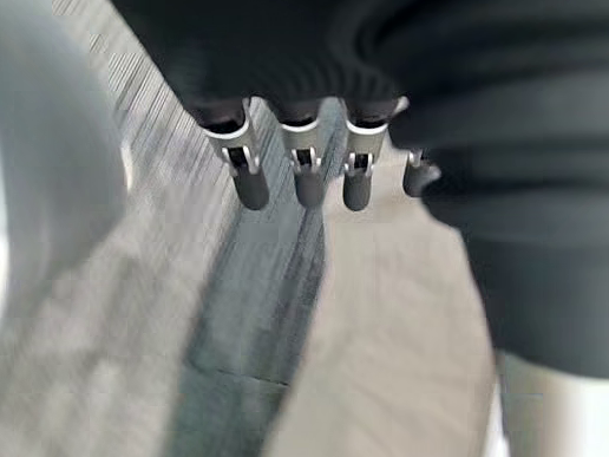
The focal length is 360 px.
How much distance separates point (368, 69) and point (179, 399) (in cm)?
48.9

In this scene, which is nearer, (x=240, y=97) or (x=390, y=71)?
(x=390, y=71)

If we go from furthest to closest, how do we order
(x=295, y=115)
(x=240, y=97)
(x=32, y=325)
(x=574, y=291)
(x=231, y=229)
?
(x=231, y=229)
(x=32, y=325)
(x=295, y=115)
(x=240, y=97)
(x=574, y=291)

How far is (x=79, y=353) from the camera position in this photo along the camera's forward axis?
42.0 cm

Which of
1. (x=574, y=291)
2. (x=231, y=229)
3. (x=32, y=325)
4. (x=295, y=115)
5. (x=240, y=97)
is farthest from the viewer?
(x=231, y=229)

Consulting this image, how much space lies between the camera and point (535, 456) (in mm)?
78

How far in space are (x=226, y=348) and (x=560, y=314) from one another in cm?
47.0

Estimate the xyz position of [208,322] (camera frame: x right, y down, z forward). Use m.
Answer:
(-0.127, 0.125, 0.477)

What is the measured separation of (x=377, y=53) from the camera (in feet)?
0.203

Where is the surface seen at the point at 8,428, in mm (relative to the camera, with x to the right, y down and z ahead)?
(-310, 210, 387)

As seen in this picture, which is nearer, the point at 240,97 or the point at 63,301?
the point at 240,97

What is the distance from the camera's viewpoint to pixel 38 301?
15.97 inches

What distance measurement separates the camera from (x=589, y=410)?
0.067 meters

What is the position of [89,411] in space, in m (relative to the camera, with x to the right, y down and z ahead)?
(-0.245, 0.209, 0.418)

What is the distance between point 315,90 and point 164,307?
0.436m

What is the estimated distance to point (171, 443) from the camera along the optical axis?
0.447 m

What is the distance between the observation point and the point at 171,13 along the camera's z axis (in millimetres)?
69

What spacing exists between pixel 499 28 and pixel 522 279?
43mm

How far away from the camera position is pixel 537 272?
0.202 feet

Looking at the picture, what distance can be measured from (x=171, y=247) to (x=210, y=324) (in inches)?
4.44

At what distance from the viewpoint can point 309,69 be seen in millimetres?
75

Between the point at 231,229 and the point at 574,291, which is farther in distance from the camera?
the point at 231,229
